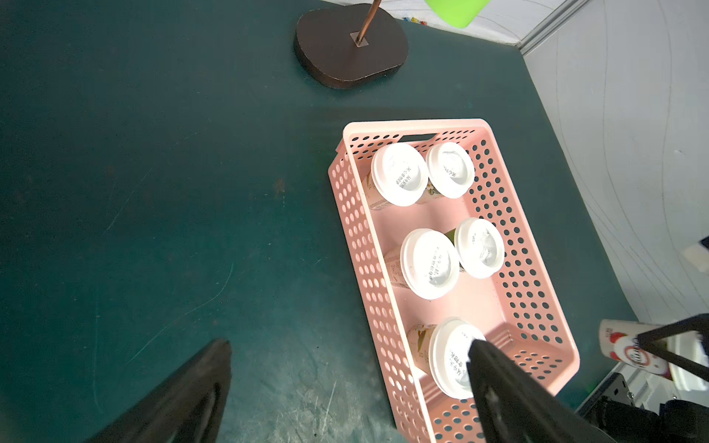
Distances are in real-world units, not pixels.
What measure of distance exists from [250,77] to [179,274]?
0.784 ft

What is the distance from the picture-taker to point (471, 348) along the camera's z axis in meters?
0.098

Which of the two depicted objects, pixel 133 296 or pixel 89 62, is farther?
pixel 89 62

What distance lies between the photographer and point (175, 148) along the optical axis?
267 millimetres

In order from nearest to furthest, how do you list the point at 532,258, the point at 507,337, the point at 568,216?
1. the point at 532,258
2. the point at 507,337
3. the point at 568,216

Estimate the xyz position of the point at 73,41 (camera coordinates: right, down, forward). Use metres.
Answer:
(-0.284, -0.166, 0.253)

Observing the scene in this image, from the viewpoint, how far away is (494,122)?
1.712 ft

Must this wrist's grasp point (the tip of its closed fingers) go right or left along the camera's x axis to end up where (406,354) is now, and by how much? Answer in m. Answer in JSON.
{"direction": "right", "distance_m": 0.051}

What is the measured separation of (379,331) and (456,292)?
0.152 m

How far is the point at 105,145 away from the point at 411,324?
0.385m

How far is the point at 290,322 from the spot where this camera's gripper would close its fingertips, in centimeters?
19.6

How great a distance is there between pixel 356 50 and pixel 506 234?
35.4cm

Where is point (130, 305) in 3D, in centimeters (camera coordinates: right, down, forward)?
(-19.6, 7.6, 22.1)

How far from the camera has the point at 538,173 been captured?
544mm

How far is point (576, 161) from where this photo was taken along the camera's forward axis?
64.1cm

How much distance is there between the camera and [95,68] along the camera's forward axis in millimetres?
255

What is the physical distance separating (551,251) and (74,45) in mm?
760

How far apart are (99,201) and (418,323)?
1.210ft

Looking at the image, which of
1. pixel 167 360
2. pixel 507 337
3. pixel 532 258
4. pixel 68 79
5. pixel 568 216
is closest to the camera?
pixel 167 360

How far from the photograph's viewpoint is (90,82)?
0.250 metres

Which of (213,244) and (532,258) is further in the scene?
(532,258)

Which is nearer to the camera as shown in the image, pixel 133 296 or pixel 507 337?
pixel 133 296

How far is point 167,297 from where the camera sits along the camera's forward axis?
233 mm

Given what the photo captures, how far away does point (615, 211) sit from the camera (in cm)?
59.5

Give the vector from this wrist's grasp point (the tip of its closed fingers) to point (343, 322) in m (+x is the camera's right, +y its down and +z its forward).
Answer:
(-0.009, 0.069, 0.198)

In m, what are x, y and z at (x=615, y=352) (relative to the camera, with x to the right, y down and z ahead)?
(0.385, 0.188, 0.360)

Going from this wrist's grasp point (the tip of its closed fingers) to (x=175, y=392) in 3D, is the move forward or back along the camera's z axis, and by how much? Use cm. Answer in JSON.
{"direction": "back", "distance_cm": 2.6}
